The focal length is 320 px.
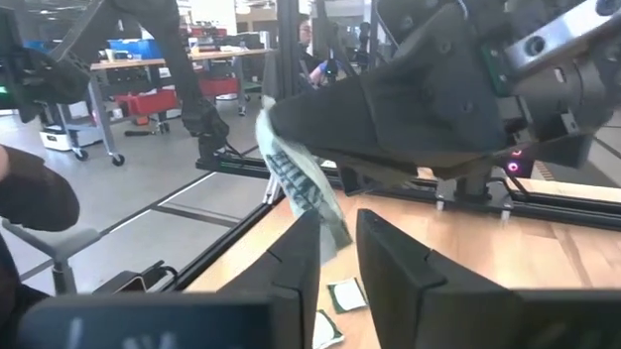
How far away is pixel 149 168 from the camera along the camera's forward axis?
9.605ft

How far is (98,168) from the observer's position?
9.732 ft

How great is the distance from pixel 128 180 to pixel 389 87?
2972 millimetres

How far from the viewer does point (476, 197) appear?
0.585 meters

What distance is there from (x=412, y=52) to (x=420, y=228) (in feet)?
1.513

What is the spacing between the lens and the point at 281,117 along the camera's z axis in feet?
0.379

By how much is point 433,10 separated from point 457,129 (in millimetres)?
82

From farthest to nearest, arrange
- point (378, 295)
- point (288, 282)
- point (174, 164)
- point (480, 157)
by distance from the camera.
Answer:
point (174, 164) → point (480, 157) → point (378, 295) → point (288, 282)

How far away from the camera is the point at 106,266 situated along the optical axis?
65.23 inches

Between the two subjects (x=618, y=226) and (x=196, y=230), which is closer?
(x=618, y=226)

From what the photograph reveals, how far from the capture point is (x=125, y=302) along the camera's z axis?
0.111 ft

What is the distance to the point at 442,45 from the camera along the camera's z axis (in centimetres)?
12.5

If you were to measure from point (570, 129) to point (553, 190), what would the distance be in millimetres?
593

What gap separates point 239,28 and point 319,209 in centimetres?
434.9

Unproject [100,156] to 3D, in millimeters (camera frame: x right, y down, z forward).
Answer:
(-2150, -188, 3274)

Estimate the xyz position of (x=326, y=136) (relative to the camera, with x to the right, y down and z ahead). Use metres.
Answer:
(0.006, -0.014, 0.116)

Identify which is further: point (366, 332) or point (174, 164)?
point (174, 164)

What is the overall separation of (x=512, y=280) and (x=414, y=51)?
412 millimetres

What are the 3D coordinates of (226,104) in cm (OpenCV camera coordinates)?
(-100.2, -83.7, 385.2)

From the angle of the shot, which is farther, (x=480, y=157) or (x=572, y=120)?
(x=572, y=120)

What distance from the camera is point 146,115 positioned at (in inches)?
137.59

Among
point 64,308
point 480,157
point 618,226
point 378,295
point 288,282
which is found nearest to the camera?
point 64,308

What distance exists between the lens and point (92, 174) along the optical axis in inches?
110.53
